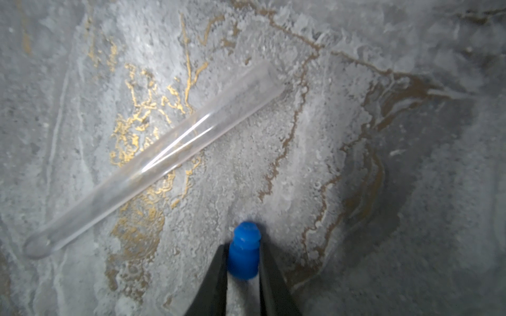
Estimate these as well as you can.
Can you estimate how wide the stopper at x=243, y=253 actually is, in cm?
Approximately 1.5 cm.
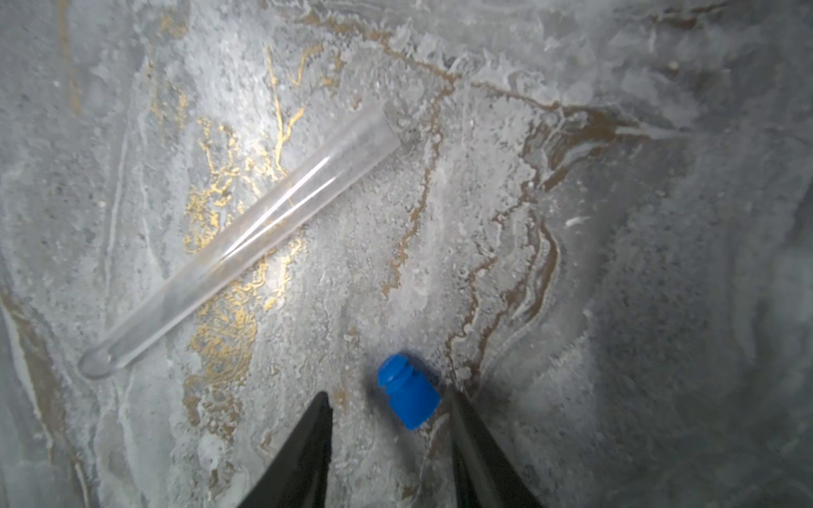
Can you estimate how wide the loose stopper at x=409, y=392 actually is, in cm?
Approximately 1.6 cm.
